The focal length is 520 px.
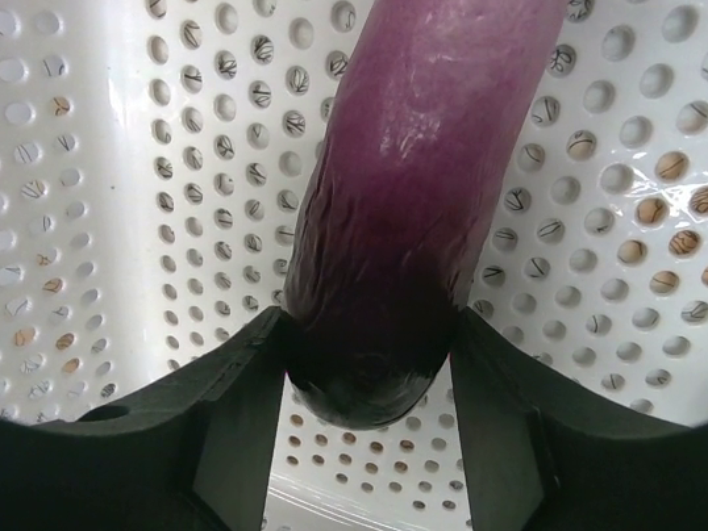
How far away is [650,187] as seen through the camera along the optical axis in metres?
0.122

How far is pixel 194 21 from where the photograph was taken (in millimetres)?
138

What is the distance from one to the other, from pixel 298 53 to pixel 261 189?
0.042 m

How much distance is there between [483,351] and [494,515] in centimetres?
3.1

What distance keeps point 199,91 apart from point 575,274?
117mm

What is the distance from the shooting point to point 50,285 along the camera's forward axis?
0.542ft

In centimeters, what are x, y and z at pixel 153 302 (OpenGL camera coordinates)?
(-7.4, -1.4, -19.4)

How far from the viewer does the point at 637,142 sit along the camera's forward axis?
12.0 cm

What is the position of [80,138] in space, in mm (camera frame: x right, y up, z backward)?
(-83, 39, -158)

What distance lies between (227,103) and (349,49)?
0.040m

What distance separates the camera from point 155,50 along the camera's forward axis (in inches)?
5.80

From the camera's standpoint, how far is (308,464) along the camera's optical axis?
21.0 centimetres

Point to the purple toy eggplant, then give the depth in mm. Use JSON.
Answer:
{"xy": [413, 168], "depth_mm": 93}

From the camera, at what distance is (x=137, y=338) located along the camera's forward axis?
199mm

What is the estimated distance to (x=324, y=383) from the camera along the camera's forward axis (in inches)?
4.77

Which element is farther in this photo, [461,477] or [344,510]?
[344,510]

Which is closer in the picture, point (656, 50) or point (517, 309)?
point (656, 50)

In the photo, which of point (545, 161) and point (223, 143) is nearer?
point (545, 161)
